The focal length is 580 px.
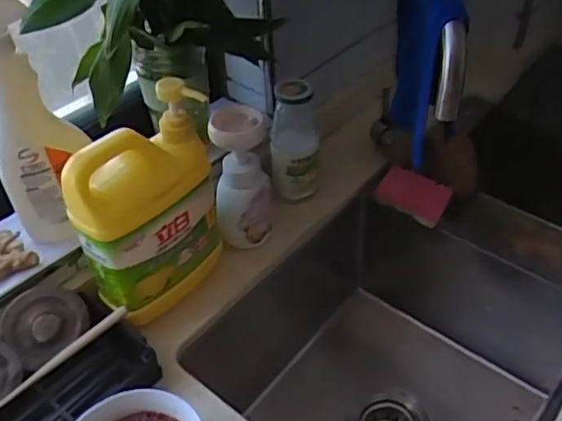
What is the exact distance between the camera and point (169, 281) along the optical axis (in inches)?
24.82

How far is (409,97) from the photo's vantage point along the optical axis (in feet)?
2.223

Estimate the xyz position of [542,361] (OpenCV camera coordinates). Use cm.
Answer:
(36.1, 20.9, 78.2)

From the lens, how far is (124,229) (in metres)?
0.542

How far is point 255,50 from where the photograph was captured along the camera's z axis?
662 mm

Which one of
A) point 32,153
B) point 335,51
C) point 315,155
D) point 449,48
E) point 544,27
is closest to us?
point 449,48

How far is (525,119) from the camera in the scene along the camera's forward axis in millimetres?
966

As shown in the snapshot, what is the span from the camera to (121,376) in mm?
595

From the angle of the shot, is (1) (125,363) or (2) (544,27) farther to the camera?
(2) (544,27)

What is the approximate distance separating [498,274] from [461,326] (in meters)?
0.122

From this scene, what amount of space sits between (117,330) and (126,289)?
44mm

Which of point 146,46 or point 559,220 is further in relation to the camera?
point 559,220

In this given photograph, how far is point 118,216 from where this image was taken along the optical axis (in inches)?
21.20

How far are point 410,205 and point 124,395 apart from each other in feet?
1.435

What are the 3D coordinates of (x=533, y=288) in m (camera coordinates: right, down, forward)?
(0.325, 0.101, 0.730)

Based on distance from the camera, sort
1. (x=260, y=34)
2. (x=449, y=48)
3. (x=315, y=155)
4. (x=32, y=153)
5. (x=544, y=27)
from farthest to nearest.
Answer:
(x=544, y=27), (x=315, y=155), (x=260, y=34), (x=32, y=153), (x=449, y=48)

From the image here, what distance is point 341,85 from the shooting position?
35.99 inches

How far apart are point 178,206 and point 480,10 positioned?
1.948 ft

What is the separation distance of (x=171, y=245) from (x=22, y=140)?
17.3cm

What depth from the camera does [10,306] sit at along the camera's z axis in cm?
59.3

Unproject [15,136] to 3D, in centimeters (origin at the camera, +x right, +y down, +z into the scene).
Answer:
(-24.9, -7.0, 55.9)

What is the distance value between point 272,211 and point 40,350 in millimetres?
314

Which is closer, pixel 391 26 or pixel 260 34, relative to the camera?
pixel 260 34
